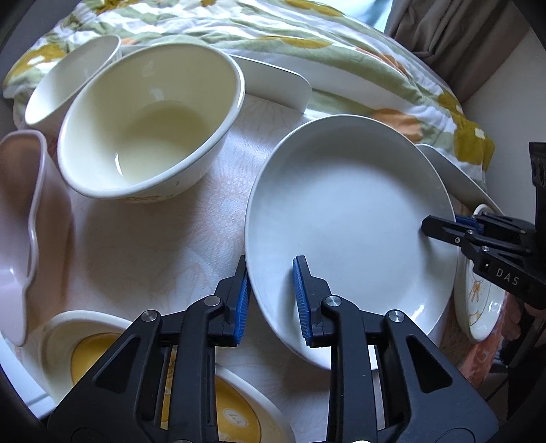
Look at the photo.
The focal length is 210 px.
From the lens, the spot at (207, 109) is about thirteen centimetres away.
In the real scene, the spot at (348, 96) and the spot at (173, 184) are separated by forty-eight centimetres, point to point.
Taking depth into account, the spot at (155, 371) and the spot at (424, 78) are one hundred one centimetres apart.
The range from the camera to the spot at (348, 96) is forty-three centimetres.
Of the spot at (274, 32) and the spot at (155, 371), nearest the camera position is the spot at (155, 371).
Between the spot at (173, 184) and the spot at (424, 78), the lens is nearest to the spot at (173, 184).
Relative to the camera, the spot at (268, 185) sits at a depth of twelve centimetres.
